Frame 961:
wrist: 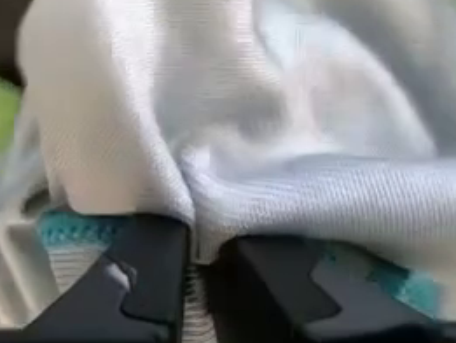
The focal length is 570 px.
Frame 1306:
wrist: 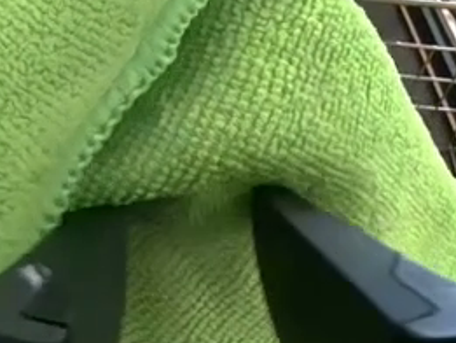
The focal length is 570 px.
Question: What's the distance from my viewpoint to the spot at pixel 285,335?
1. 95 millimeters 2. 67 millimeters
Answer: 1

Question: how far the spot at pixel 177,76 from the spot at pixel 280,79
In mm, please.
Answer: 17 millimeters

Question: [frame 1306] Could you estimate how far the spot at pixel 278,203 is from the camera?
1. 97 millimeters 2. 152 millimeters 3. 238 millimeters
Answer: 1

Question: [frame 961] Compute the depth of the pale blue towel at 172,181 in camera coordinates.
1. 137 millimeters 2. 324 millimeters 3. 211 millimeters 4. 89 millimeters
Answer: 4

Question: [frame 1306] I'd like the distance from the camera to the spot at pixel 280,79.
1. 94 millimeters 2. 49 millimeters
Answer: 1

